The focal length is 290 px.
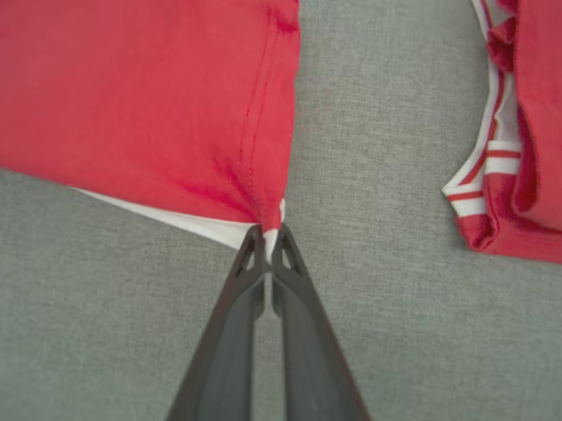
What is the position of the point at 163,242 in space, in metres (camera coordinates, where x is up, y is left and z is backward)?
(-0.017, 0.062, -0.148)

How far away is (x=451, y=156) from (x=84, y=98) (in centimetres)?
20.3

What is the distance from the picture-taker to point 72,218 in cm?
14.9

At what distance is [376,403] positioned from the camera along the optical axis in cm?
14.0

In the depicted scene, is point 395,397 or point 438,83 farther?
point 438,83

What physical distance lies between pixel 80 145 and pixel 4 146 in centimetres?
4.6

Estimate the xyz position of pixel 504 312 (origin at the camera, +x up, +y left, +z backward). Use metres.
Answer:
(-0.050, -0.110, -0.148)

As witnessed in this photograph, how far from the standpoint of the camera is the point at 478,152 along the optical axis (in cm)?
15.3

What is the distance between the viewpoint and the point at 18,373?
142mm

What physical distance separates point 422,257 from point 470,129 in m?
0.076

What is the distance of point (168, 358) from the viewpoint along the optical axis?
14.2 centimetres

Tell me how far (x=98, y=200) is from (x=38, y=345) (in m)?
0.085

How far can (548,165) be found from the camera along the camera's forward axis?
0.124m

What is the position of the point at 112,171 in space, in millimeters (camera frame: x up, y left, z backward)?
(21, 88, -144)

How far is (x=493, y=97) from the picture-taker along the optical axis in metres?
0.162

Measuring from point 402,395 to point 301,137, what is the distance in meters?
0.138

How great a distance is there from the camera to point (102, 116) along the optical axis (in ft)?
0.489

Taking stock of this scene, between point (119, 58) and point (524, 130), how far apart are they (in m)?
0.208

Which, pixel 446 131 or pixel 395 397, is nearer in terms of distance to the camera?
pixel 395 397

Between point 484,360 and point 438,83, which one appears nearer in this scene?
point 484,360

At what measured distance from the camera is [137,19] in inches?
6.24
